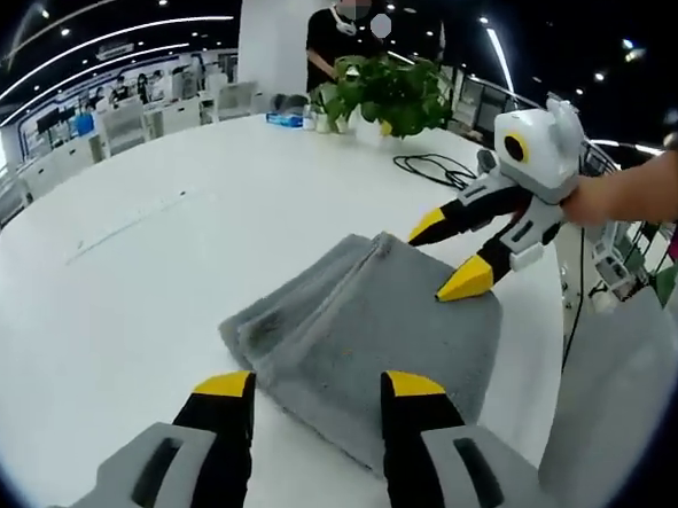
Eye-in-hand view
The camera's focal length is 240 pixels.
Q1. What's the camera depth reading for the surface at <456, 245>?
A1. 32.7 cm

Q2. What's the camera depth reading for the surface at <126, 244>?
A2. 23.2 cm

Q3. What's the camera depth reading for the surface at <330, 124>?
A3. 58.7 cm

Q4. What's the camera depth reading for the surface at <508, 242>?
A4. 16.6 cm

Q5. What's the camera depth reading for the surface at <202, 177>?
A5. 39.3 cm

